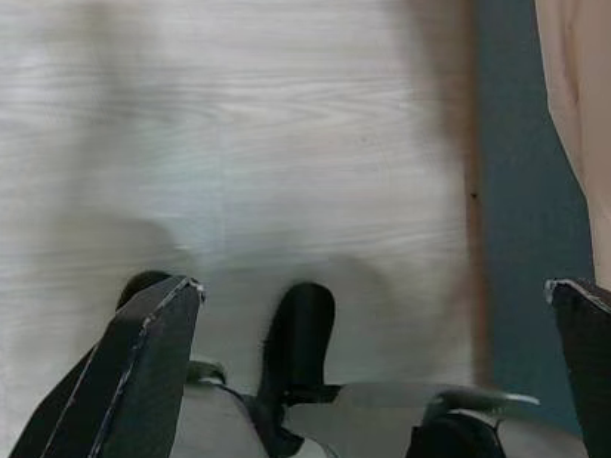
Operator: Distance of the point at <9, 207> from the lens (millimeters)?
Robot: about 602 mm
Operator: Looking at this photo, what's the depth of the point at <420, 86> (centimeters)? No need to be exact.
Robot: about 71 cm
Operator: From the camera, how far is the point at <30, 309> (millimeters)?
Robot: about 612 mm
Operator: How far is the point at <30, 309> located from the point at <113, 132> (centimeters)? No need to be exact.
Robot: about 19 cm
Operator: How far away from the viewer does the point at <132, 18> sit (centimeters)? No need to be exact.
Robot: about 63 cm
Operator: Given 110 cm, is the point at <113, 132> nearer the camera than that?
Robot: yes
